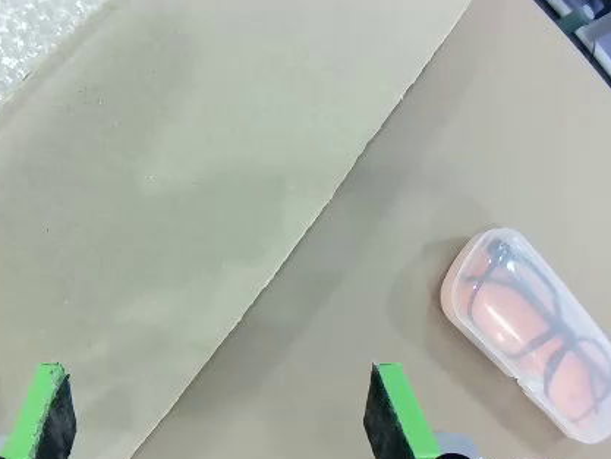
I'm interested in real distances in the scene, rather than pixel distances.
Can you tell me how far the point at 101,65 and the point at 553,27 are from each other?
0.324m

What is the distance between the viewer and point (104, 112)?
0.150m

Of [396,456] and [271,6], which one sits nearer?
[396,456]

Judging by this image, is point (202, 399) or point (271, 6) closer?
point (271, 6)

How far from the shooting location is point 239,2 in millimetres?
171

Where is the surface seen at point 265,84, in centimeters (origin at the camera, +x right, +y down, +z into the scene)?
(-1.4, -5.4, 19.2)

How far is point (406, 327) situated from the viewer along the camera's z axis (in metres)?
0.271

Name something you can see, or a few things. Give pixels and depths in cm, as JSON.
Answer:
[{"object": "pale pink case", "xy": [537, 354], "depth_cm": 29.5}]

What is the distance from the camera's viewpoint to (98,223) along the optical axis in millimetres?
160

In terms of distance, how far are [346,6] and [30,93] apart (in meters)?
0.135

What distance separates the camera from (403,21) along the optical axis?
0.793 feet

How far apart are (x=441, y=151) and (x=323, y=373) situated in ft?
0.450

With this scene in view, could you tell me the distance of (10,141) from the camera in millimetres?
131

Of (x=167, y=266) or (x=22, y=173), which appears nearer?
(x=22, y=173)

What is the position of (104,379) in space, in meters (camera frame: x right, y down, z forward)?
(-0.073, 0.055, 0.180)

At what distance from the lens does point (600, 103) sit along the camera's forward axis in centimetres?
34.5

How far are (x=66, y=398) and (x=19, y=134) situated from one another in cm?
7.4

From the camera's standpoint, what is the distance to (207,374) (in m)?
0.235
